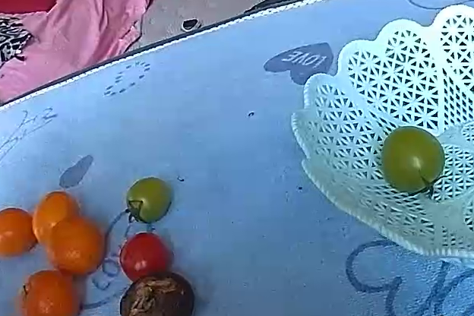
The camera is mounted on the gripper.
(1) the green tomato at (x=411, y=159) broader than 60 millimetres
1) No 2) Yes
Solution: 1
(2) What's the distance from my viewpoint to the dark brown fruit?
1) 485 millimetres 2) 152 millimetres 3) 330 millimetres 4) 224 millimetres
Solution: 4
